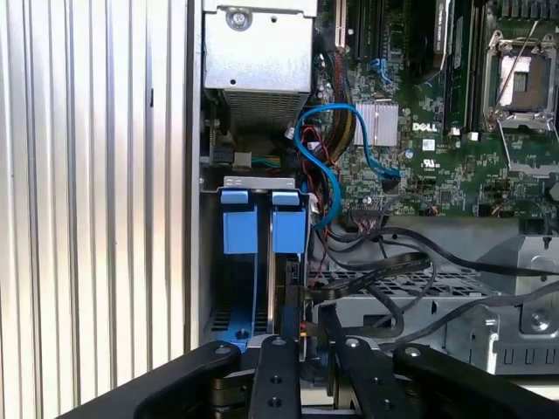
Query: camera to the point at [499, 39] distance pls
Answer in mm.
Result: 354 millimeters.
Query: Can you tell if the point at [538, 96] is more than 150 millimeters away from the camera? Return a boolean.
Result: true
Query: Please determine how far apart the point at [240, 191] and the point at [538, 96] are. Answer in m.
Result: It's about 0.350 meters.
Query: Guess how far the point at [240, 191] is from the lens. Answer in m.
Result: Roughly 0.215 meters.
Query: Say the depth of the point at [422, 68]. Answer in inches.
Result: About 12.0 inches from the camera.
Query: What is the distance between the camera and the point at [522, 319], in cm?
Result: 29.4 centimeters, roughly.
